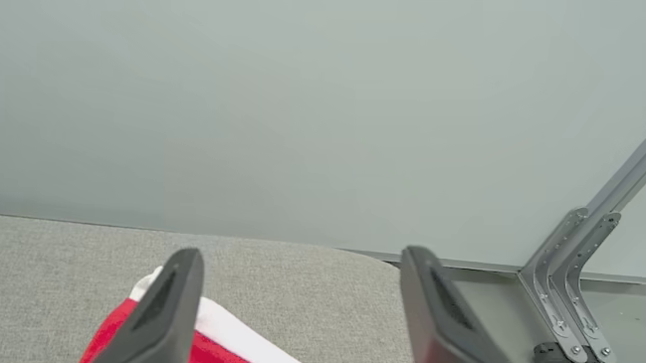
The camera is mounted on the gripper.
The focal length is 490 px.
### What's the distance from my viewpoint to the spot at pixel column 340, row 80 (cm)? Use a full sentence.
The camera sees the spot at pixel column 340, row 80 at a depth of 65.3 cm.

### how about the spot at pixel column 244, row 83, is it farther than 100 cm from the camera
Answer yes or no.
No

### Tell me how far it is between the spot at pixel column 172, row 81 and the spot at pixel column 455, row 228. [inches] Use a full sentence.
In the real scene, the spot at pixel column 172, row 81 and the spot at pixel column 455, row 228 are separated by 22.0 in, point to point.

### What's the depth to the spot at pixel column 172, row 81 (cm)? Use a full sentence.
The spot at pixel column 172, row 81 appears at a camera distance of 59.1 cm.

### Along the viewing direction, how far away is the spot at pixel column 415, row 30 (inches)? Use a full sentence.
Relative to the camera, the spot at pixel column 415, row 30 sits at a depth of 24.9 in.

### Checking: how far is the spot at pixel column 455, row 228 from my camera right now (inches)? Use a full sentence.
The range from the camera to the spot at pixel column 455, row 228 is 35.4 in.

